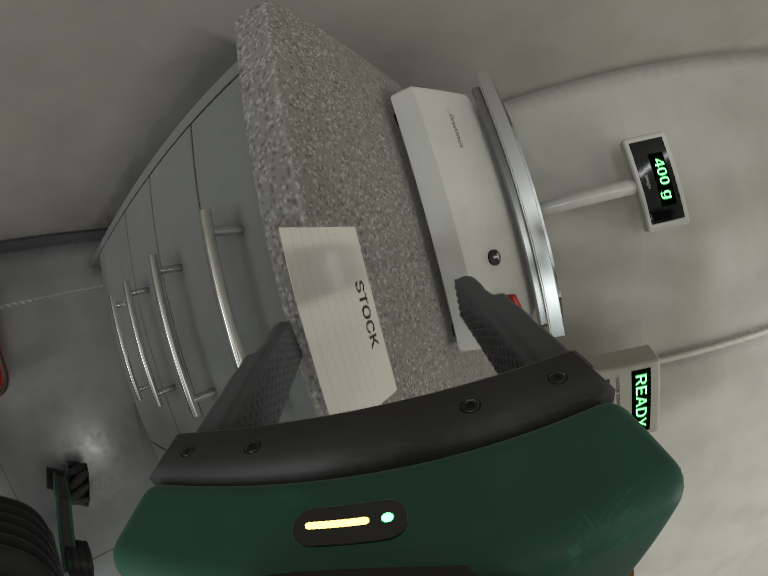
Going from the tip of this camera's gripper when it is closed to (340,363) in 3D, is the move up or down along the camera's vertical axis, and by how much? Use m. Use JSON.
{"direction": "down", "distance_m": 0.028}

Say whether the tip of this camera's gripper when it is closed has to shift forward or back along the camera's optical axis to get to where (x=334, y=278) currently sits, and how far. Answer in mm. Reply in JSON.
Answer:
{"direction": "forward", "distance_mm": 24}

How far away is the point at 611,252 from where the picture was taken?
1.977 feet

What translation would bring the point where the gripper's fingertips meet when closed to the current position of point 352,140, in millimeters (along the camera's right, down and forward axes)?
(-22, -145, 79)

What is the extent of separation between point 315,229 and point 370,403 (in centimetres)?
12.0

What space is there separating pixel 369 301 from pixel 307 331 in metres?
0.068

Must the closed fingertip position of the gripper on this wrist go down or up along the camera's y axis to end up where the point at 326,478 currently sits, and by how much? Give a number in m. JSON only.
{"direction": "down", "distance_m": 0.019}

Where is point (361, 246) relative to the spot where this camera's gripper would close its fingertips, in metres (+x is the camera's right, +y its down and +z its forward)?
(-0.012, -0.049, 0.059)

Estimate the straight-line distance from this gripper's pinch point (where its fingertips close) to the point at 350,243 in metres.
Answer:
0.071

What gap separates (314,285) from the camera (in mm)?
192

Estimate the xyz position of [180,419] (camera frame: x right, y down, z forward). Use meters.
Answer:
(-0.347, 0.224, 0.459)

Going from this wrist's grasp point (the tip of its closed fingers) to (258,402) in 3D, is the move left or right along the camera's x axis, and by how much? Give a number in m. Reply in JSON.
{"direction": "left", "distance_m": 0.044}

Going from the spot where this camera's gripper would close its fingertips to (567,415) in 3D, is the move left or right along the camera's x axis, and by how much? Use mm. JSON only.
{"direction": "right", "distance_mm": 41}

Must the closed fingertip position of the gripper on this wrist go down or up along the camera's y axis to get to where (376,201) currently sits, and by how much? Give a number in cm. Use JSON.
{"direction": "up", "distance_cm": 9.2}

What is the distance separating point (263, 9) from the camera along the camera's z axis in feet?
0.621

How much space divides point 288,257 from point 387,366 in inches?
4.42

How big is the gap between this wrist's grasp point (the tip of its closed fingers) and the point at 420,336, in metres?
0.121

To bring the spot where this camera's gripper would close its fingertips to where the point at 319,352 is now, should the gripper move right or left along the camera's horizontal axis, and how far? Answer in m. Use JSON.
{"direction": "left", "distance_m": 0.032}

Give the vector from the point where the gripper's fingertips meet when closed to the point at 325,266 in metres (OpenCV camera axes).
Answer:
(-0.032, -0.031, 0.019)

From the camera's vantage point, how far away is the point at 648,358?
455 mm
